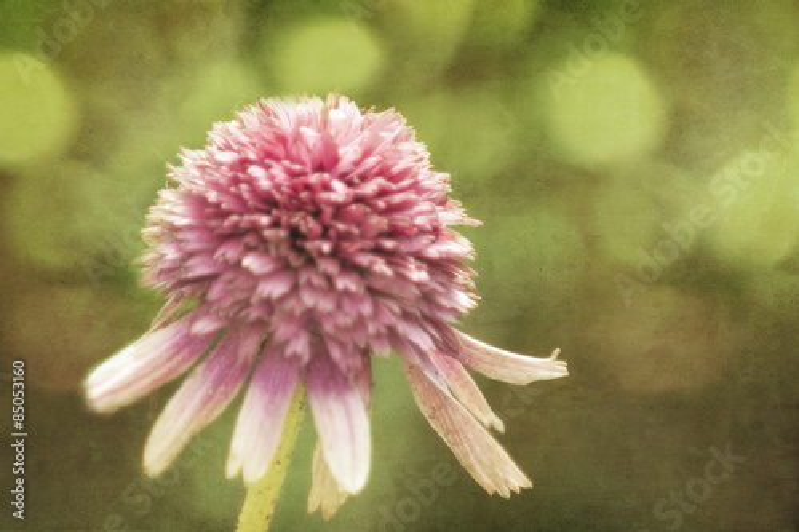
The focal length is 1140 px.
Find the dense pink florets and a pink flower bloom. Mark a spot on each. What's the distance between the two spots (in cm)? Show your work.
Dense pink florets: pixel (314, 227), depth: about 14.5 cm
Pink flower bloom: pixel (310, 297), depth: about 14.4 cm
Gap in the image plane: about 0.9 cm
Depth gap = 14.5 - 14.4 = 0.1 cm
Straight-line distance = sqrt(gap in the image plane^2 + depth gap^2) = sqrt(0.9^2 + 0.1^2) = 0.9 cm
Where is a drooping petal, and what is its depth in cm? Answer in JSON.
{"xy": [321, 470], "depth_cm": 16.3}
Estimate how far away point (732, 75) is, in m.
0.227
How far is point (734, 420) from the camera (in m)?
0.236
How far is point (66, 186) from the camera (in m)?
0.209
